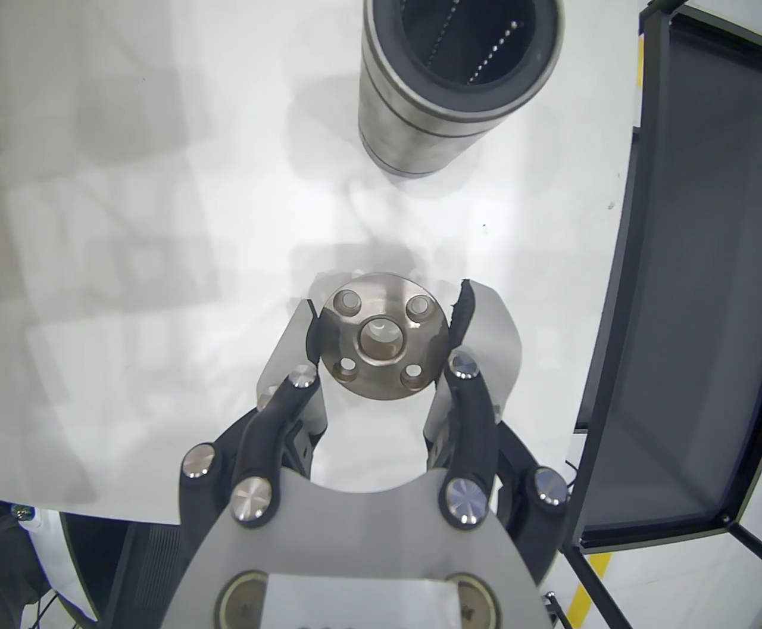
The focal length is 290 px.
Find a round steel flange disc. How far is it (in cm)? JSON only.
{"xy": [379, 338], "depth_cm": 10.9}
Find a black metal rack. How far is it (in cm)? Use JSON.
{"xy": [672, 237], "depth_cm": 34.5}
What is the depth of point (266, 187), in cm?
13.4
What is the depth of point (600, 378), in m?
0.398
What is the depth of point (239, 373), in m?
0.155
